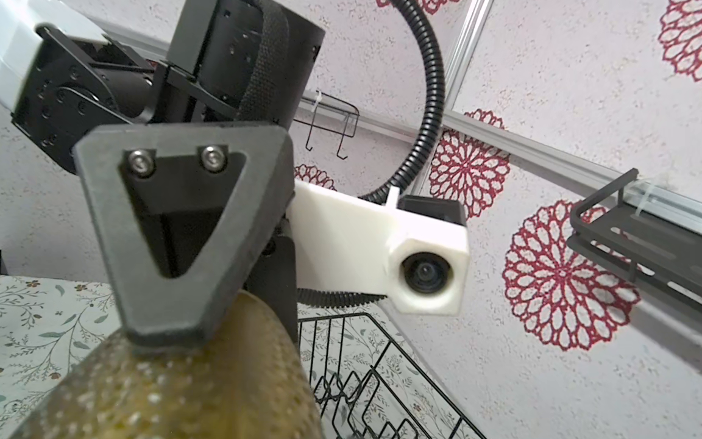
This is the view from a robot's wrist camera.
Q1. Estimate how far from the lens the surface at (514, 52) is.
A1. roughly 30.2 inches

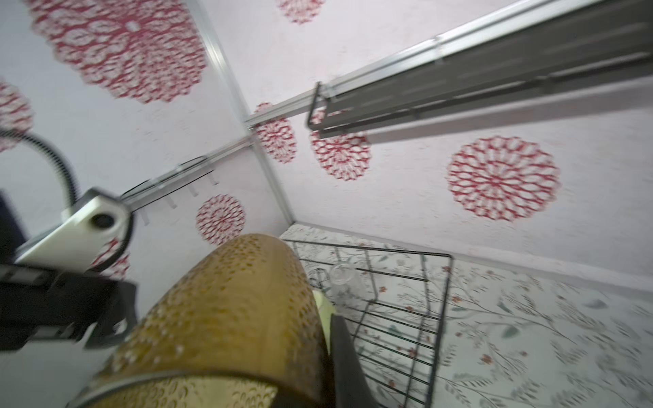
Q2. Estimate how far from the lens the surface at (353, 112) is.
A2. roughly 18.0 inches

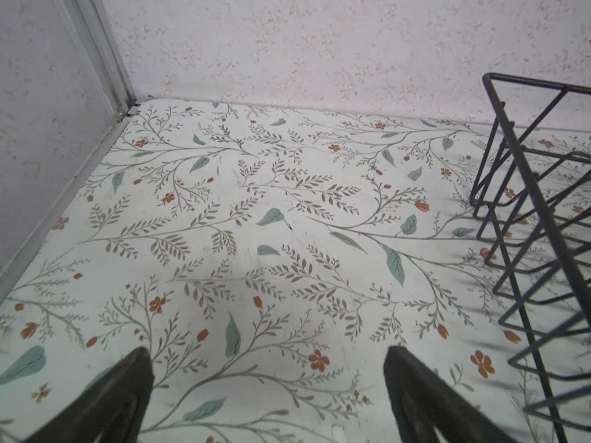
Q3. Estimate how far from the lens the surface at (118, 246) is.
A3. roughly 8.9 inches

